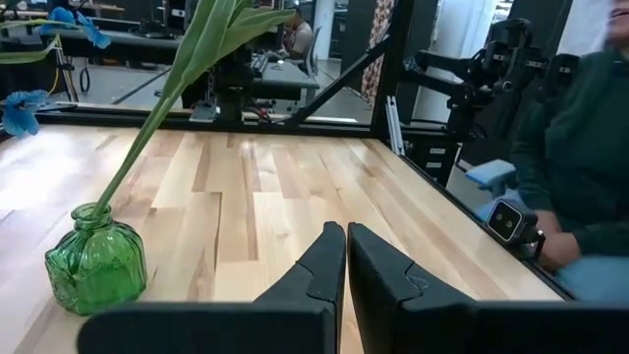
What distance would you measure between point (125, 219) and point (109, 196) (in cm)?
13.3

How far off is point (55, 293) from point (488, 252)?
1.471 feet

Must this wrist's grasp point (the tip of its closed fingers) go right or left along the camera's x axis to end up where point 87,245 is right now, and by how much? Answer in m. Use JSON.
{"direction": "left", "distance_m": 0.187}

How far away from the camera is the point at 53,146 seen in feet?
1.67

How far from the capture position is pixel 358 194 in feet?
1.61

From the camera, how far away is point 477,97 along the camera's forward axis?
790 mm

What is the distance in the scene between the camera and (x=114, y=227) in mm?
260

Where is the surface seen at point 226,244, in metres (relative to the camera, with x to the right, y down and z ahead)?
(-0.099, 0.070, 0.348)

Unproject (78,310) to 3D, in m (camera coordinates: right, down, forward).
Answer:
(-0.189, 0.103, 0.249)

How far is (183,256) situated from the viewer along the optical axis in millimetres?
324

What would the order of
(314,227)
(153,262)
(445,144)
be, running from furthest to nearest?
(445,144)
(314,227)
(153,262)

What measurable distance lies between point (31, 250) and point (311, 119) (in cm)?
57.8

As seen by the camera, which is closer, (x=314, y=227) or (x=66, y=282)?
(x=66, y=282)

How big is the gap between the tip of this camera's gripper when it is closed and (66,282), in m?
0.25

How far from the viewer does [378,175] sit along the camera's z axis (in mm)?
564

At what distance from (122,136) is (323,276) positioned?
0.63 m

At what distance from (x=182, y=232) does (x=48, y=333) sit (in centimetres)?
14.2

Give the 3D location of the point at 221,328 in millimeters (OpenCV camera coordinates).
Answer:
(-11, 17, 36)

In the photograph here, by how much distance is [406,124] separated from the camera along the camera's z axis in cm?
84.2

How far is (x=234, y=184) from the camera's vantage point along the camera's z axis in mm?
471

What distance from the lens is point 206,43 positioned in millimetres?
225

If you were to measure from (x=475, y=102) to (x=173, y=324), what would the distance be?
894mm

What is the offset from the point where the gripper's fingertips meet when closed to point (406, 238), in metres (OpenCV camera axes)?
(0.102, 0.054, 0.290)

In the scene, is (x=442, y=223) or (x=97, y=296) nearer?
(x=97, y=296)

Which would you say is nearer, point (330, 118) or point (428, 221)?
point (428, 221)

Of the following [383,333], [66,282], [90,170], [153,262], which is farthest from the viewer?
[90,170]

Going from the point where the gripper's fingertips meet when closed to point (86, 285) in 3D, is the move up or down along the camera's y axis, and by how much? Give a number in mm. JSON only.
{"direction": "down", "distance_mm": 63}
